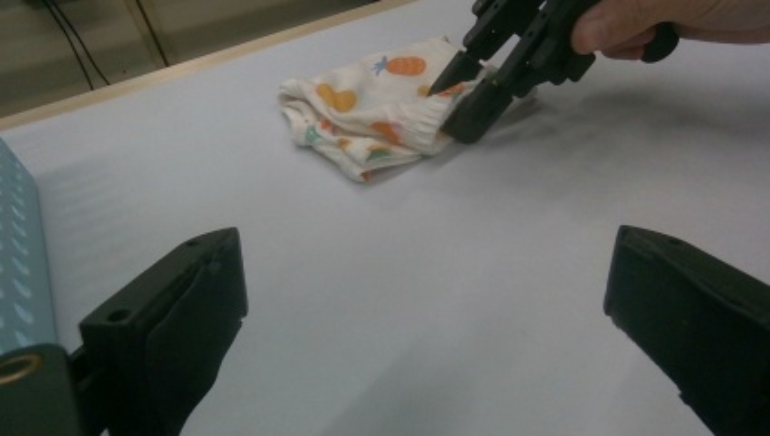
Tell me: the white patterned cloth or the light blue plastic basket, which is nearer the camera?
The light blue plastic basket.
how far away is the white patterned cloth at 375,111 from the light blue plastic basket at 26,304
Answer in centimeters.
18.3cm.
